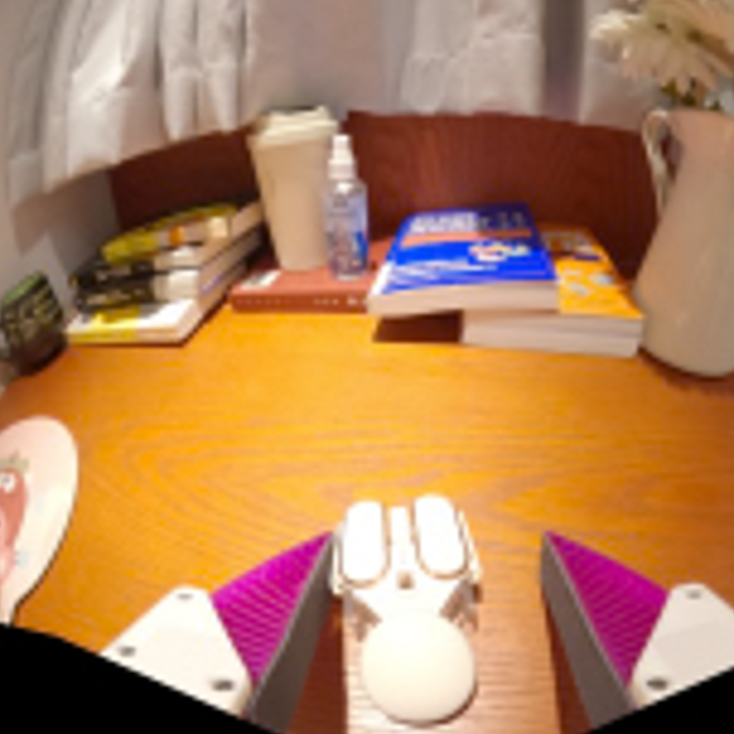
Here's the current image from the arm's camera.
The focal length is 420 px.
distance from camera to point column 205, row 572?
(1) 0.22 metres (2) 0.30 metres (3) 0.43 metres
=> (1) 0.22 metres
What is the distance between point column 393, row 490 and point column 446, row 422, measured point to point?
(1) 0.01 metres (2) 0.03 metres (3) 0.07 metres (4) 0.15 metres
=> (3) 0.07 metres
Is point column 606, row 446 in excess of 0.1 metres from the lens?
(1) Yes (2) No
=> (1) Yes
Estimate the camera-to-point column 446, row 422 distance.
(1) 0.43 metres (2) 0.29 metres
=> (2) 0.29 metres
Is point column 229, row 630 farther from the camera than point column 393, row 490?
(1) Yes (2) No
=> (2) No
